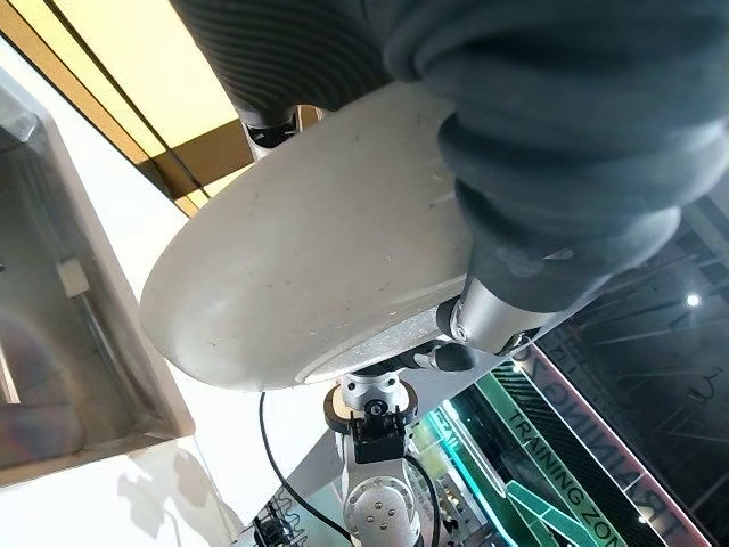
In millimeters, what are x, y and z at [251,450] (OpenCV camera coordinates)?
(-174, 225, 515)

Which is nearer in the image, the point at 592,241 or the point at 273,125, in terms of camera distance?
the point at 592,241

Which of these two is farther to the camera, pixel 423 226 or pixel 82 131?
pixel 82 131

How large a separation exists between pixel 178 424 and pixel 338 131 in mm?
379

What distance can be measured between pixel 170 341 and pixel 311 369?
4.6cm

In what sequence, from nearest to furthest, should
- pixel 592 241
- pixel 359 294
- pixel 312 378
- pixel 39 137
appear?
pixel 592 241 < pixel 359 294 < pixel 312 378 < pixel 39 137

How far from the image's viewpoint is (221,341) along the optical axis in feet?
0.344

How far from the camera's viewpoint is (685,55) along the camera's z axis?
0.043 meters

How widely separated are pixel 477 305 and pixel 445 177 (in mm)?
38

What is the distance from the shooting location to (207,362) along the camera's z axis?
11.8 cm

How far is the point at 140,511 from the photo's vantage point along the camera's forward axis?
0.974ft

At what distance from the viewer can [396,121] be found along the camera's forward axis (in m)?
0.069

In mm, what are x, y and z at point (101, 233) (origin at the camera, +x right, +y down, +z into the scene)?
(-317, -72, 419)

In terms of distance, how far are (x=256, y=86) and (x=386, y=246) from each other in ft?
0.177

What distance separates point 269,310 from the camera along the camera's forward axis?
9.5 centimetres

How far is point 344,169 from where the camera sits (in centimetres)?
7.6

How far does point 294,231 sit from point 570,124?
0.187ft

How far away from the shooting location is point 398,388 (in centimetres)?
37.0

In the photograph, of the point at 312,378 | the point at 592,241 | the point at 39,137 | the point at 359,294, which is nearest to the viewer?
the point at 592,241

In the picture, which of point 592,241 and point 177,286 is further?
point 177,286

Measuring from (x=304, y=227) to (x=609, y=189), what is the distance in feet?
0.192

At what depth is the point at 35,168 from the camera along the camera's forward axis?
431mm

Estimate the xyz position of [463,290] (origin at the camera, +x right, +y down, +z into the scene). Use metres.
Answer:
(0.025, -0.001, 0.098)
